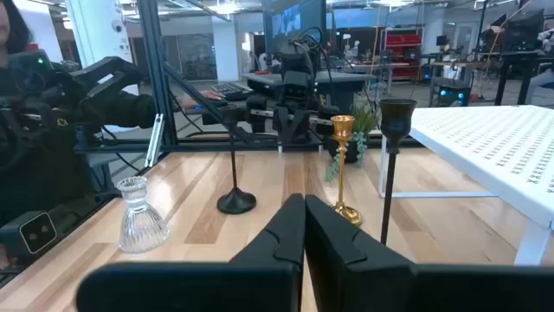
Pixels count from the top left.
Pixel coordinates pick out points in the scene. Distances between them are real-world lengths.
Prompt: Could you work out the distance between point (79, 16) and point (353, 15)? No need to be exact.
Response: about 2.9 meters

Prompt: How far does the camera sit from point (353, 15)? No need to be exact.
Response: about 3.5 meters

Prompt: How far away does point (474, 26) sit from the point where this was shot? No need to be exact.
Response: about 3.5 meters

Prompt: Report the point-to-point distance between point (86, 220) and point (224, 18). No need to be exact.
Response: about 3.3 meters

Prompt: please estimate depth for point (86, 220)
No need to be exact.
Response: about 0.5 meters

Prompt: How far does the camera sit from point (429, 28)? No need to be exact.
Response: about 3.5 meters

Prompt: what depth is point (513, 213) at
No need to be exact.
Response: about 0.4 meters

